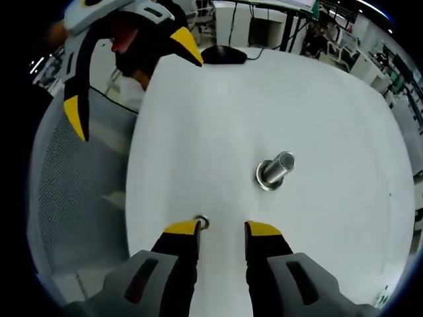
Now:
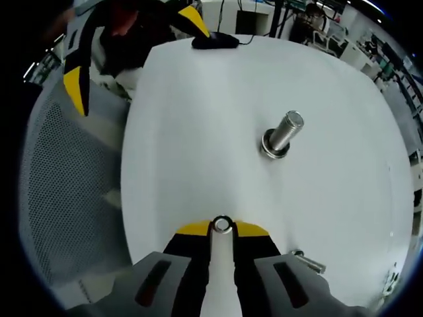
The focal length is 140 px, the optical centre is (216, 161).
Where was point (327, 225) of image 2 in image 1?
[312, 253]
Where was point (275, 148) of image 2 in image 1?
[268, 181]
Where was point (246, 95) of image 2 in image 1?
[248, 120]
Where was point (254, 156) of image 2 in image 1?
[248, 186]
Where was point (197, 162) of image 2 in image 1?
[194, 187]
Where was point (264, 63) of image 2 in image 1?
[270, 82]
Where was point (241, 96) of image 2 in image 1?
[243, 122]
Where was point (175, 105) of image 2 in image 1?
[178, 127]
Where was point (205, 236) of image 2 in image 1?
on the gripper
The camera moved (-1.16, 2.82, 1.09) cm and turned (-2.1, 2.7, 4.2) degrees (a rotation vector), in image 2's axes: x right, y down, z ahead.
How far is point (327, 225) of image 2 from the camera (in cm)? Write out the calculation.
In image 1: (312, 253)
Lens distortion: too large to triangulate
Depth: about 13.1 cm
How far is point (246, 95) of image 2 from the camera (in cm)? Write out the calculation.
In image 1: (248, 120)
Lens distortion: too large to triangulate
Depth: about 19.5 cm
